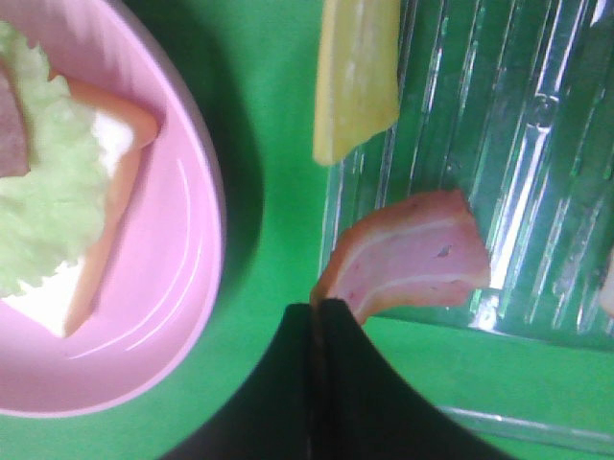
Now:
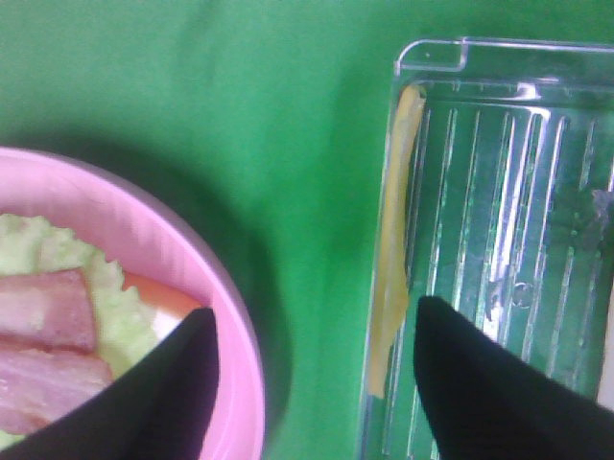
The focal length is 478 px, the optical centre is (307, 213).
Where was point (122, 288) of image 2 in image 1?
[48, 78]
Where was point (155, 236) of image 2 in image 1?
[94, 26]
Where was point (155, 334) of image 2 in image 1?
[97, 141]
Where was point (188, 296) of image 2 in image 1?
[139, 107]
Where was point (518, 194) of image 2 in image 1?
out of view
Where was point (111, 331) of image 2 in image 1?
[45, 133]
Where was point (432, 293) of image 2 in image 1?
[428, 110]
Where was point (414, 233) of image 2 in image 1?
[412, 29]
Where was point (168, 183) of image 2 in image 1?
out of view
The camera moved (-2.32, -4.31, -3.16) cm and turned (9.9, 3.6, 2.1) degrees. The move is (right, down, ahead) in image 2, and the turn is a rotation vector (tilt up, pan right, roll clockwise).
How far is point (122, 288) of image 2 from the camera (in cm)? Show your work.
Match in image 1: (48, 78)
Lens distortion: small
Corrected for the turn = (48, 78) rotated by (-9.9, -3.6, -2.1) degrees = (13, 171)
Parallax in y = 171 - 288 = -117 px
Pixels from centre = 171 - 213 = -42 px
Depth = (focal length * move down - pixels from centre * move ahead) / parallax = (478 * (-4.31) - (-42) * (-3.16)) / (-117) = (-2060.18 - 132.72) / (-117) = -2192.9 / (-117) = 18.7 cm
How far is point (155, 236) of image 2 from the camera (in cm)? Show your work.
Match in image 1: (94, 26)
Lens distortion: small
Corrected for the turn = (94, 26) rotated by (-9.9, -3.6, -2.1) degrees = (63, 120)
Parallax in y = 120 - 236 = -116 px
Pixels from centre = 120 - 213 = -93 px
Depth = (focal length * move down - pixels from centre * move ahead) / parallax = (478 * (-4.31) - (-93) * (-3.16)) / (-116) = (-2060.18 - 293.88) / (-116) = -2354.06 / (-116) = 20.3 cm
